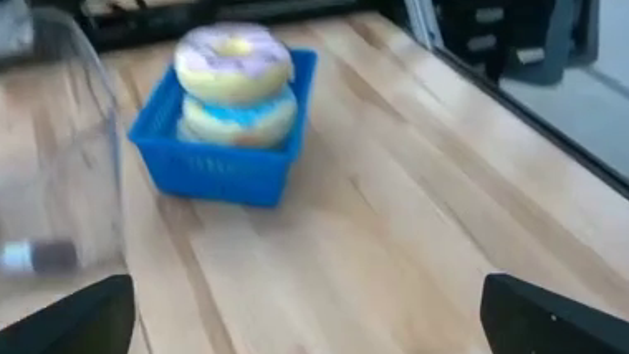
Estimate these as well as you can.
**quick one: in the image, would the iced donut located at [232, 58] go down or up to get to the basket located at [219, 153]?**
down

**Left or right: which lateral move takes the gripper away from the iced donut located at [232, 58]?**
right

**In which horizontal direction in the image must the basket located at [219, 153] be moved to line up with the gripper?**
right

